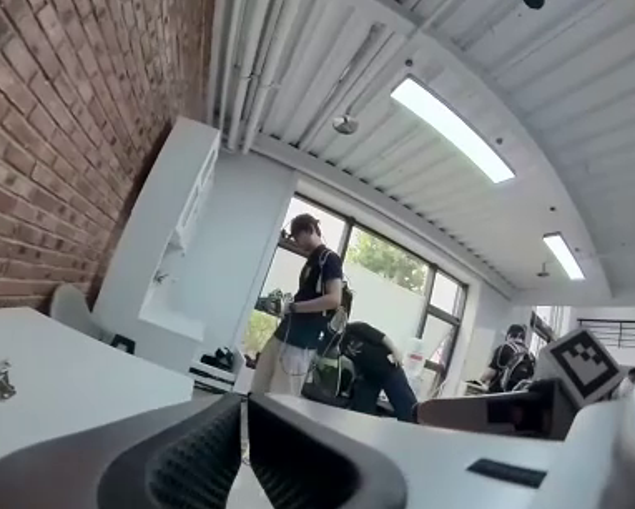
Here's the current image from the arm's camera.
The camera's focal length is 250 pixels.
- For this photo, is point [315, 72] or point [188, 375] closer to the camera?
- Point [188, 375]
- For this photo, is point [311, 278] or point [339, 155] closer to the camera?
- Point [311, 278]
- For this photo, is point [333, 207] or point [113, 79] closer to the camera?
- Point [113, 79]
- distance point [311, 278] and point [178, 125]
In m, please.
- 1.23 metres
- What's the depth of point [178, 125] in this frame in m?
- 1.20 metres
